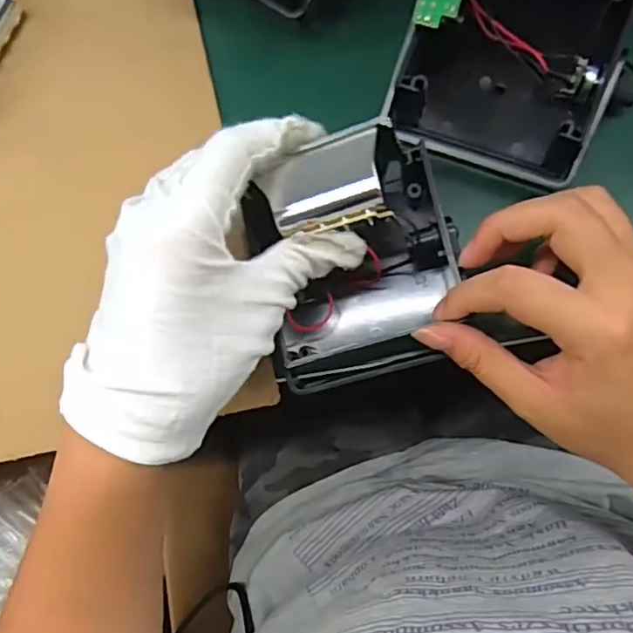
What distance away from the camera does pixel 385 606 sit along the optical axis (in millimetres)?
260

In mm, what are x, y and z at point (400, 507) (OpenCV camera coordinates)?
(59, 135, 391)

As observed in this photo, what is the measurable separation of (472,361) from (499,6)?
190mm

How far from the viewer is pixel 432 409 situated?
20.79 inches

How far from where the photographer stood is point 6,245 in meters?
0.345

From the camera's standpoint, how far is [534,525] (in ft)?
1.065

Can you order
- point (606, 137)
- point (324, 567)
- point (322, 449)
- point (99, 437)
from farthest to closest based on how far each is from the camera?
point (322, 449) → point (324, 567) → point (606, 137) → point (99, 437)

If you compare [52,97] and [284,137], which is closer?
[284,137]

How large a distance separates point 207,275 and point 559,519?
0.794 feet

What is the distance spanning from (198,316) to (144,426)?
51mm

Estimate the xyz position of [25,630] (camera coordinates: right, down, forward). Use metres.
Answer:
(-0.147, 0.159, 0.277)

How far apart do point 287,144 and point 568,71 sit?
14.5 cm

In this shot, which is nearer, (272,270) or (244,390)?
(272,270)

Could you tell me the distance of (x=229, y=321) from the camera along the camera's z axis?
0.745ft

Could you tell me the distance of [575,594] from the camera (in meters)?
0.245

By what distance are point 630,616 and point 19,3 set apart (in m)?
0.426

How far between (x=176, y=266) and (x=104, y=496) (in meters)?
0.109

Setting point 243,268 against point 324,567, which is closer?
point 243,268

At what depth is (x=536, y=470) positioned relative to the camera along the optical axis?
0.401 meters

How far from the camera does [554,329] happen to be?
0.724 ft

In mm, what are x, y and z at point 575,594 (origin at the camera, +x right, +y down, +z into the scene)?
(117, 126, 245)

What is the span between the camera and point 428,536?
1.144ft

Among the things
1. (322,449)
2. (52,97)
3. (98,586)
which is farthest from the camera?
(322,449)
